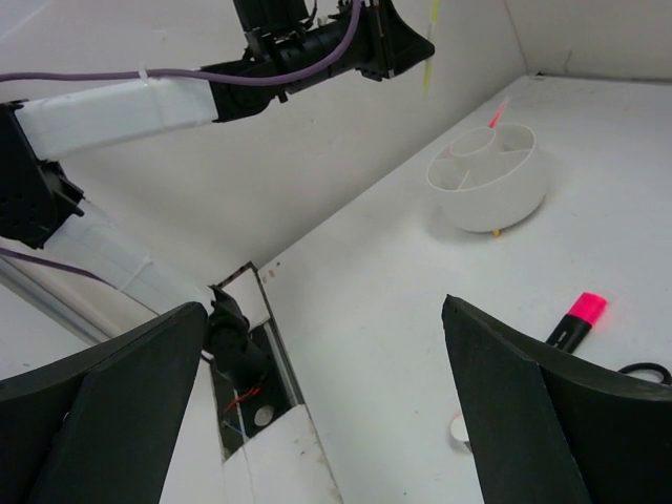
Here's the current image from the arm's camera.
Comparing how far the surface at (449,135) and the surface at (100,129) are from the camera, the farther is the surface at (449,135).
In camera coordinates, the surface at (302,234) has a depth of 90.4 centimetres.
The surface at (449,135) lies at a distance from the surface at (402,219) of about 25.1 centimetres.
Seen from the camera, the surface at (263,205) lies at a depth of 85.0 centimetres.
